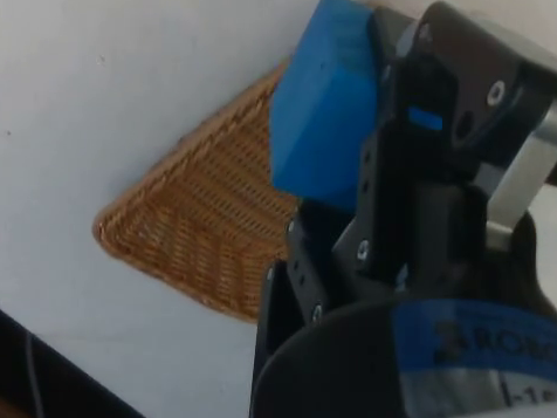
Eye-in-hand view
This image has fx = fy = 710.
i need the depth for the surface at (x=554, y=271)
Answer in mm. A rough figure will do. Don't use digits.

six hundred thirty-seven millimetres

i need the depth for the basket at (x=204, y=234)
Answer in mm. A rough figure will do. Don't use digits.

six hundred two millimetres

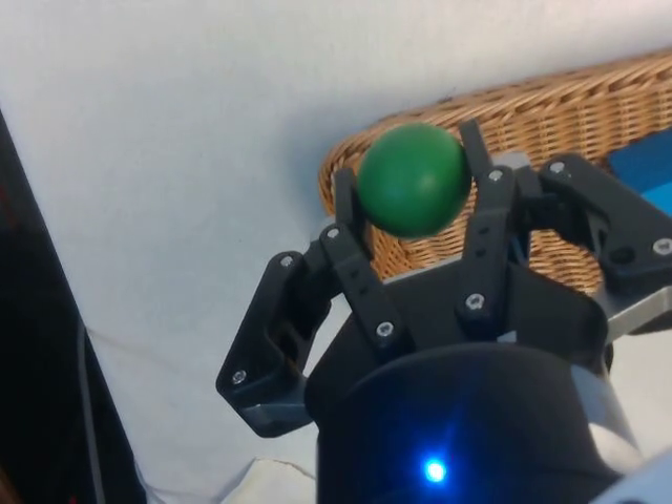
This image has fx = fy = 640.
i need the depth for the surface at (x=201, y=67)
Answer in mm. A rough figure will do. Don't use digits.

four hundred nineteen millimetres

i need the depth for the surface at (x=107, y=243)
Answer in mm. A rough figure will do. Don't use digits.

five hundred eighteen millimetres

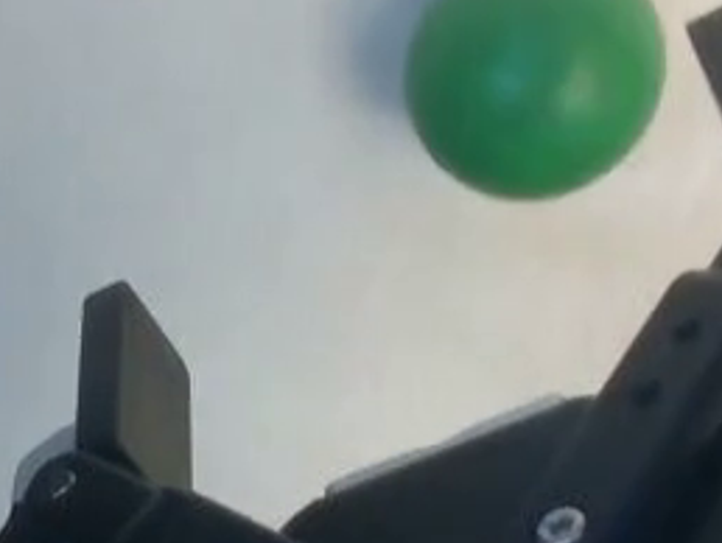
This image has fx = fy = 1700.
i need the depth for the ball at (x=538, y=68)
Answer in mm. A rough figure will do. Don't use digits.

two hundred eighty-four millimetres

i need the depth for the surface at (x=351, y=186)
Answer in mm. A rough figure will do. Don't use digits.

three hundred forty-two millimetres

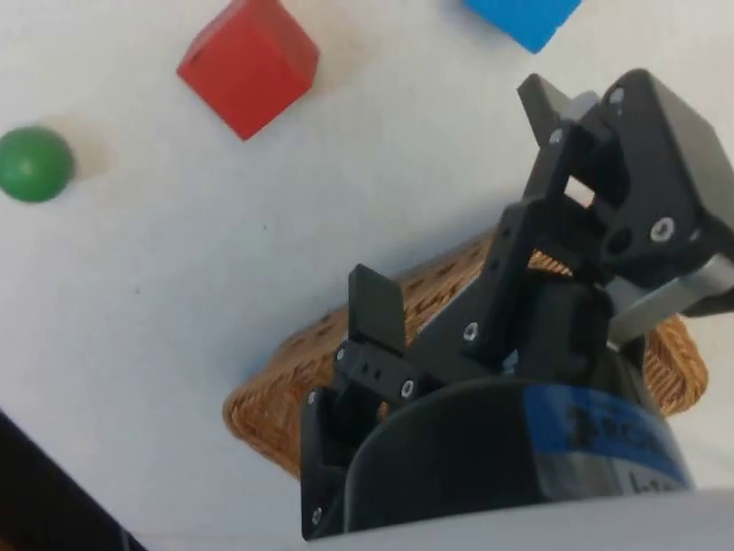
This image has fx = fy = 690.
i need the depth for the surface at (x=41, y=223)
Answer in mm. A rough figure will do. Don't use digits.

four hundred seventy-one millimetres

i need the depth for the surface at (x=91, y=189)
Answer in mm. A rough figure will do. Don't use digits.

four hundred fifty-three millimetres

